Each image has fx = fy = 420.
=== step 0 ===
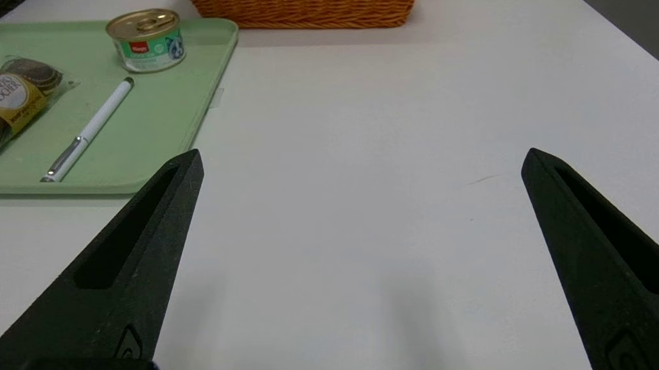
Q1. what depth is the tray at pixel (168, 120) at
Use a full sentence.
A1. In this image, the depth of the tray at pixel (168, 120) is roughly 12.4 in.

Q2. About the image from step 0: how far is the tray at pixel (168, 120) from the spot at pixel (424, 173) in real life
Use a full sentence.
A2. The direct distance between the spot at pixel (424, 173) and the tray at pixel (168, 120) works out to 7.7 in.

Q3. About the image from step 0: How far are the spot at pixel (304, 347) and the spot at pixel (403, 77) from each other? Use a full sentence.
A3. The vector from the spot at pixel (304, 347) to the spot at pixel (403, 77) has a length of 10.0 in.

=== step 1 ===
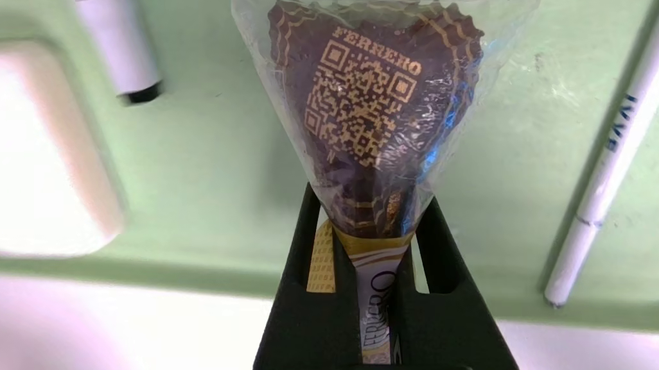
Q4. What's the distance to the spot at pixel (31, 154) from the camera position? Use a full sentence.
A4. Measured from the camera, the spot at pixel (31, 154) is 6.0 in away.

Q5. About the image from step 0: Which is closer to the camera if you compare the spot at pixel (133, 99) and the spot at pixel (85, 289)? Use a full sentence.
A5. In the comparison between the spot at pixel (133, 99) and the spot at pixel (85, 289), the closer to the camera is the spot at pixel (85, 289).

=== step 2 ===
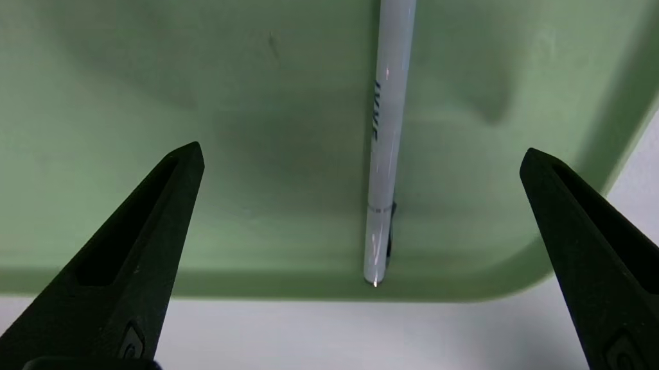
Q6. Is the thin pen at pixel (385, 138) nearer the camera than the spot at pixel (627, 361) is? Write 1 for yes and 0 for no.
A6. 0

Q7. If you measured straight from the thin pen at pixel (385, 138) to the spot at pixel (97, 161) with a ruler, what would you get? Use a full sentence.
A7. The distance separating the thin pen at pixel (385, 138) and the spot at pixel (97, 161) is roughly 4.1 in.

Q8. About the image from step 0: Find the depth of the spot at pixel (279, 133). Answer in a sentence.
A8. The camera's distance to the spot at pixel (279, 133) comes out to 12.0 in.

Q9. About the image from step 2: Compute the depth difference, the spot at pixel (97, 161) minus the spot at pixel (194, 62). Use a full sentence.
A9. Measured from the camera, the spot at pixel (97, 161) sits behind the spot at pixel (194, 62) by 1.1 in.

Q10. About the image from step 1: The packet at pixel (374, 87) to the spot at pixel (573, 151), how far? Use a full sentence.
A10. The 3D distance between the packet at pixel (374, 87) and the spot at pixel (573, 151) comes to 4.6 in.

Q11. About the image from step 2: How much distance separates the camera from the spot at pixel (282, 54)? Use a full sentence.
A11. The camera depth at the spot at pixel (282, 54) is 4.8 in.

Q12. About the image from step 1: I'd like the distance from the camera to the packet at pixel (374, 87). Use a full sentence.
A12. The estimated depth of the packet at pixel (374, 87) from the camera is 2.9 in.

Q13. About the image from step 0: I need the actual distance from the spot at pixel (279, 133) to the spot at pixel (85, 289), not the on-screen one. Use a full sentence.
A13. The distance of the spot at pixel (279, 133) from the spot at pixel (85, 289) is about 9.5 in.

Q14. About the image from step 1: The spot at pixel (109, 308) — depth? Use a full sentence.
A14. The camera is separated from the spot at pixel (109, 308) by 9.5 in.

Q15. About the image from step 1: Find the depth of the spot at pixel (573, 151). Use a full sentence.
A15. Looking through the camera, the spot at pixel (573, 151) is about 6.2 in away.

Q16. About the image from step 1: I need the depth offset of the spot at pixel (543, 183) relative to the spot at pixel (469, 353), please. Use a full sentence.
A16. The extra depth of the spot at pixel (543, 183) over the spot at pixel (469, 353) is 3.7 in.

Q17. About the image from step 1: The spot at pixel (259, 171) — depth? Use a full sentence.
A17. The z-distance from the camera to the spot at pixel (259, 171) is 7.0 in.

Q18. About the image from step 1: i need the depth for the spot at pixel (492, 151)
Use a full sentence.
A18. The photo places the spot at pixel (492, 151) at a depth of 6.3 in.

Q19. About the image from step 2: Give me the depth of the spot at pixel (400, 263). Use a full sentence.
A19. The camera is separated from the spot at pixel (400, 263) by 7.4 in.

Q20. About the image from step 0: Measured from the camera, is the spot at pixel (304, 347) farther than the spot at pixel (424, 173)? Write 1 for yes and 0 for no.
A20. 0

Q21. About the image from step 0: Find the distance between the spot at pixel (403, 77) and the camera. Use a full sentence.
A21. The photo places the spot at pixel (403, 77) at a depth of 14.3 in.

